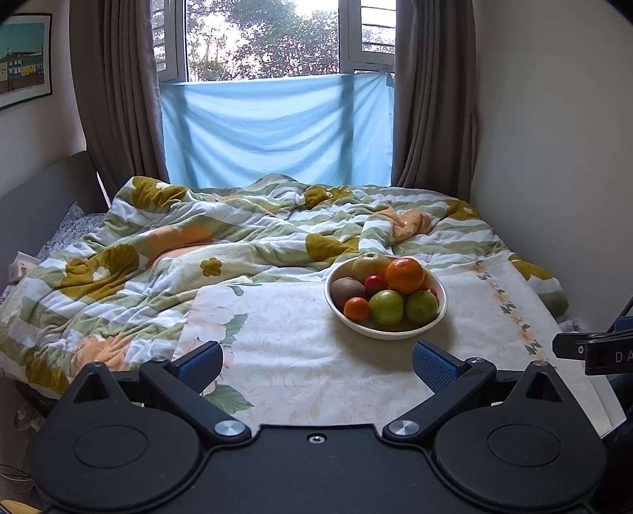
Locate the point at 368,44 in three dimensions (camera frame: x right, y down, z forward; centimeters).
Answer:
(28.2, -126.3, 121.9)

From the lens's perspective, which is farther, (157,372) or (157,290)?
(157,290)

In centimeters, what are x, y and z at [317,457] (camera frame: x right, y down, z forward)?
(0.0, 3.8, 5.4)

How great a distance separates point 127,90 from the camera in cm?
102.7

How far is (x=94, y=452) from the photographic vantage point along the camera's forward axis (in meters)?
0.041

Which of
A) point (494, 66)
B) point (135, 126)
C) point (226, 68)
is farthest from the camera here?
point (226, 68)

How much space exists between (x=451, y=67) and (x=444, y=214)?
31.76 inches

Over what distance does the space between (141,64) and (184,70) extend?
28.8 cm

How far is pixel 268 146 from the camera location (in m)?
1.516

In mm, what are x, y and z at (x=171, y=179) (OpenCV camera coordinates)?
(-847, -567, 1511)

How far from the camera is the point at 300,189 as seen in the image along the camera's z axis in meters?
1.336

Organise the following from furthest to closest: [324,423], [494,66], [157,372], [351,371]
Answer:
1. [494,66]
2. [351,371]
3. [324,423]
4. [157,372]

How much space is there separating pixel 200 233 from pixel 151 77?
3.051 feet

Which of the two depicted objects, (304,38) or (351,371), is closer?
(351,371)

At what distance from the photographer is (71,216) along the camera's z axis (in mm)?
1030

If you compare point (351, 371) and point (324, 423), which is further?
point (351, 371)

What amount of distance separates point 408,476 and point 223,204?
108.5cm

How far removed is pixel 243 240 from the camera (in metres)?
0.974

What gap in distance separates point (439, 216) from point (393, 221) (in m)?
0.260

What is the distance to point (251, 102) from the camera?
4.470 ft

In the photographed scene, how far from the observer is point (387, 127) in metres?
1.501

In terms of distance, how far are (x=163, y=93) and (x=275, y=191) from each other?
2.997 ft

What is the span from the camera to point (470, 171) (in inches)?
53.94
